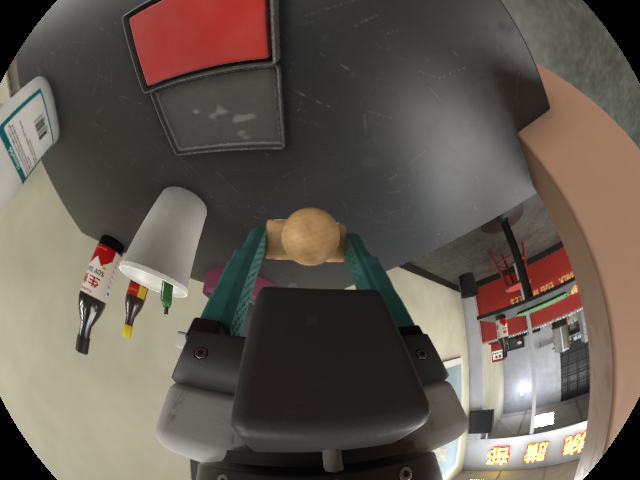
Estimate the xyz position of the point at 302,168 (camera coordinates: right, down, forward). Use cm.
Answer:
(-1.6, -6.6, 19.1)

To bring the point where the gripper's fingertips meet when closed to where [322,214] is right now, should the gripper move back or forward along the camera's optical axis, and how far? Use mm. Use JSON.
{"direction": "back", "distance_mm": 61}

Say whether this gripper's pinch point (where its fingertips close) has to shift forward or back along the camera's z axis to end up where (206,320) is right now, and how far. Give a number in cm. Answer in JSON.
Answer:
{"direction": "back", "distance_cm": 9.9}

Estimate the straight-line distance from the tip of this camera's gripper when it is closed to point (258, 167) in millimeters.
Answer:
86

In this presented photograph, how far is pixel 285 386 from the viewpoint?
0.027m

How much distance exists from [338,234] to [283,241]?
0.028 metres

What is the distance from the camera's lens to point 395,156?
0.171 metres

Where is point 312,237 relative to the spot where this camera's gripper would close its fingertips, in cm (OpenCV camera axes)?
(0.8, -0.1, -6.8)

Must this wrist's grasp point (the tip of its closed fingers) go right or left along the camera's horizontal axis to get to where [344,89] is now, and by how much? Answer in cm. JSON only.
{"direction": "right", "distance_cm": 2.8}

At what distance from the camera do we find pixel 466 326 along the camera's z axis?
2.263 metres

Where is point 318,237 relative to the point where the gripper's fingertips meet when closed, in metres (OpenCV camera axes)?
(0.011, -0.001, -0.066)

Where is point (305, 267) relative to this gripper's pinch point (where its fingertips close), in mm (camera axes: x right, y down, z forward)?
(-14, 49, 209)

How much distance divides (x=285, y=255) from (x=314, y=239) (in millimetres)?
62

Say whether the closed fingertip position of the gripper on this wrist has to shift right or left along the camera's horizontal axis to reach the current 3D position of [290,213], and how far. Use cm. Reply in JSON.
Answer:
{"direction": "left", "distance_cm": 2.3}

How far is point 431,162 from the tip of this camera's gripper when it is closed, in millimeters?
134

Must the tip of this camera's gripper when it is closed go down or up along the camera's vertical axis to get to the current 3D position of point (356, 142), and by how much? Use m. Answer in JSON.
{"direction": "up", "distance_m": 0.080}

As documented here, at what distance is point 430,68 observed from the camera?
3.92 inches

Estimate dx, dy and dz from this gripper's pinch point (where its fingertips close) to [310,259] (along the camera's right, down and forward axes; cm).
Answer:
(0.7, 1.0, -6.2)

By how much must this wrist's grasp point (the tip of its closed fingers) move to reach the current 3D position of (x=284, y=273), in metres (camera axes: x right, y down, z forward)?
(-0.057, 0.065, 0.239)

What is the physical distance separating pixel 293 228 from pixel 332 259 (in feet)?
0.216
